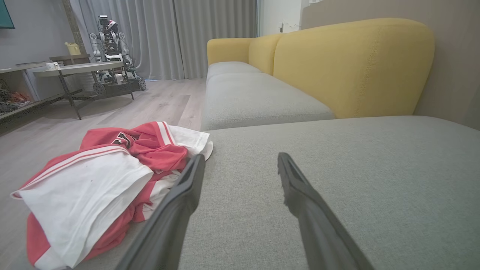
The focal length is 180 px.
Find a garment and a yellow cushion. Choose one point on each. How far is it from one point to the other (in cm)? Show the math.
Garment: pixel (105, 183), depth ~ 22.3 cm
Yellow cushion: pixel (262, 44), depth ~ 190.5 cm
Gap across the image ~ 103.9 cm
Depth gap = 190.5 - 22.3 = 168.2 cm
Distance = sqrt(gap across the image**2 + depth gap**2) = sqrt(103.9**2 + 168.2**2) = 197.7 cm
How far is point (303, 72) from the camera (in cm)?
107.3
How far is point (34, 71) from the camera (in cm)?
153.8
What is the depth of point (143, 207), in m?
0.257
